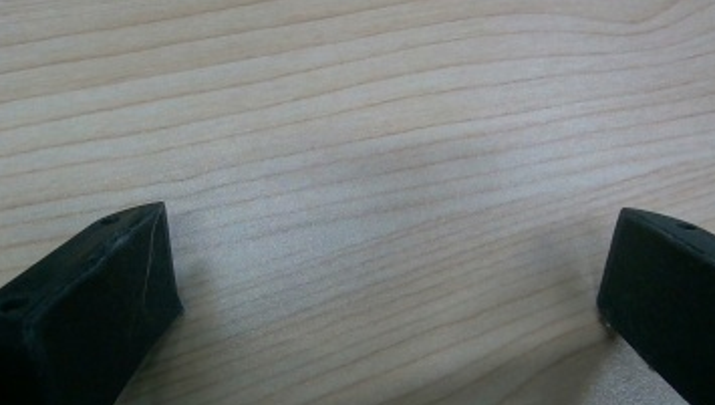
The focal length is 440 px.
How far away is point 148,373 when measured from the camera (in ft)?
0.301

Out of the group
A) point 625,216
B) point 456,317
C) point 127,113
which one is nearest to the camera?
point 625,216

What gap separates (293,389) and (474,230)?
55 millimetres

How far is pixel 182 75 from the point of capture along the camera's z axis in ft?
0.407

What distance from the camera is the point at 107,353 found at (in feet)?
0.215

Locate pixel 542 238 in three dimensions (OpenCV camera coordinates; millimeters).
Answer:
(44, 9, 106)

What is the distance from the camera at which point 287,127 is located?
0.118 metres

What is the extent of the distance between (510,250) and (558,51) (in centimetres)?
6.5

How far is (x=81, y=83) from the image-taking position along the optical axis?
0.122 metres

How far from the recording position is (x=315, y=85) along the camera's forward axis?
4.85 inches

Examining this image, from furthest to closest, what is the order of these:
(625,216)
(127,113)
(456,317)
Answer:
(127,113)
(456,317)
(625,216)

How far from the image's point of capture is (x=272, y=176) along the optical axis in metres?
0.111

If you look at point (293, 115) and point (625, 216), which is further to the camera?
point (293, 115)

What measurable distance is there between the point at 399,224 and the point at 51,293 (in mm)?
72

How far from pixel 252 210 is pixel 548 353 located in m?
0.075

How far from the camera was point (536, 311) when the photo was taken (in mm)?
99

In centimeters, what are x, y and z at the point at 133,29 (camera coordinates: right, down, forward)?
(-6.8, -5.3, 13.1)

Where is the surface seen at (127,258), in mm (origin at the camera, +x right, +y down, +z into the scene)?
(-38, 9, 71)

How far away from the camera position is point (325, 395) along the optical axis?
0.299ft

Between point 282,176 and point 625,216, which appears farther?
point 282,176

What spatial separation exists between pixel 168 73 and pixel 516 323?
0.372 feet

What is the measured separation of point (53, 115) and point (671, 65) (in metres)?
0.176
